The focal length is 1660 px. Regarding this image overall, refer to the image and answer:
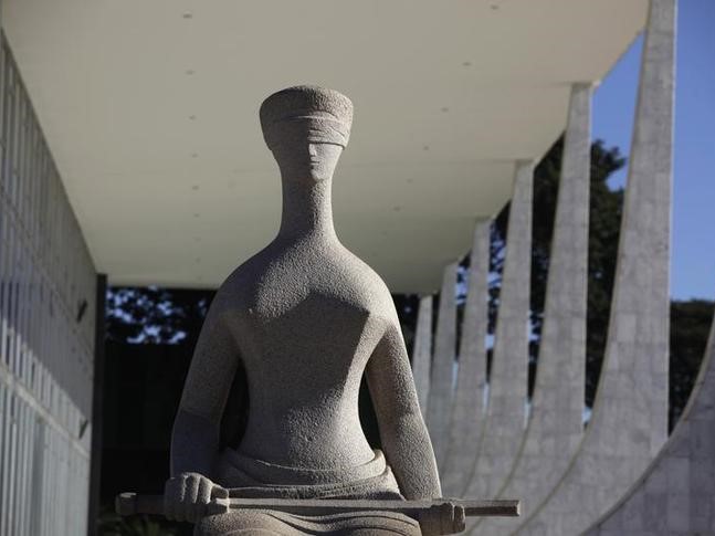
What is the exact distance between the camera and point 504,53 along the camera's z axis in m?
24.7

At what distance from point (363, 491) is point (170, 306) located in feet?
165

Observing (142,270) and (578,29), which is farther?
(142,270)

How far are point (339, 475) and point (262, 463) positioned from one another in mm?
299

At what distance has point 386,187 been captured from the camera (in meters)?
33.7

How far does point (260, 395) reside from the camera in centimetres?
657

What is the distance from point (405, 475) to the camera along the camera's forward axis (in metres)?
6.67

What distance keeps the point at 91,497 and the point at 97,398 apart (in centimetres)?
321

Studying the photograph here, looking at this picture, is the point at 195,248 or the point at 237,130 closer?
the point at 237,130

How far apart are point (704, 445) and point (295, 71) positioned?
35.1 feet

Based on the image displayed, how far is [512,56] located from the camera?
2490cm

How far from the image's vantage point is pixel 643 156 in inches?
899

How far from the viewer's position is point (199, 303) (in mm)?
55742

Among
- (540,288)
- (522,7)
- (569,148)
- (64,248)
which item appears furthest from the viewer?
(540,288)

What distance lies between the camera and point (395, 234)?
39.5 metres

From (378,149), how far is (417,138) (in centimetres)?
103

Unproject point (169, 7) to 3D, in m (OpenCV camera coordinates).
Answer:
(-2.50, -3.47, 22.06)

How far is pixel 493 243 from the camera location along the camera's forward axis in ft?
172

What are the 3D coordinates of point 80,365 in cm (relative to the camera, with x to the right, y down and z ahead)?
(-654, 229, 3909)

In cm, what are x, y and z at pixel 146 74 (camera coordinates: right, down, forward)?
(-323, -296, 2531)

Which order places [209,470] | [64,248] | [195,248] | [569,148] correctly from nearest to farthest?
[209,470] → [569,148] → [64,248] → [195,248]

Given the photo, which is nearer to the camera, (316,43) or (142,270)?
(316,43)

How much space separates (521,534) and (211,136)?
9173 millimetres
